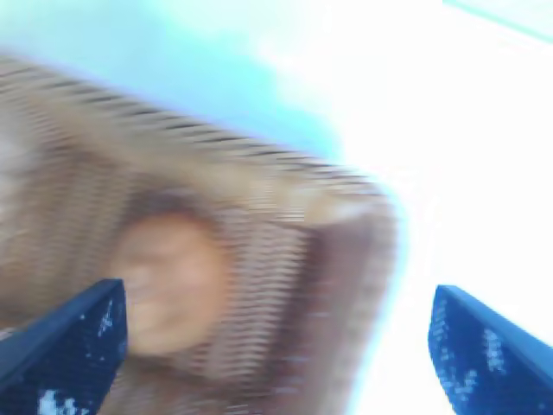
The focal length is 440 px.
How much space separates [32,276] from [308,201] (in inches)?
7.69

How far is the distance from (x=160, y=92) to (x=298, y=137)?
106 mm

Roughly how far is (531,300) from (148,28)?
33.5cm

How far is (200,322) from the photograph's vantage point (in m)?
0.285

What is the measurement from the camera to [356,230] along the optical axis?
283mm

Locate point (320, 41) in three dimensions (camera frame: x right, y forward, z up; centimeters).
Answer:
(3.1, 32.9, 11.5)

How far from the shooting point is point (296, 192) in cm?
27.9

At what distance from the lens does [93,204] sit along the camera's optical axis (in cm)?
31.1

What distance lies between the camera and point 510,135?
324 mm

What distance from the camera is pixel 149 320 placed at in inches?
10.96

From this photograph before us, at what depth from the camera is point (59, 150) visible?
0.311 m

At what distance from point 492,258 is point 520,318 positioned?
0.044 m

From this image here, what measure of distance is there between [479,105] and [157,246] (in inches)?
9.80

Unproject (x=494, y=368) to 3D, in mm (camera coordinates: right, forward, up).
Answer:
(45, 93, -35)

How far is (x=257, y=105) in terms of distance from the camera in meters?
0.323

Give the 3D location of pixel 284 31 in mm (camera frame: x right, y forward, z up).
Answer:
(4, 329, 123)

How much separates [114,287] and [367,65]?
0.881 feet

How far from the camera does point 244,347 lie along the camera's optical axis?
30.2 centimetres
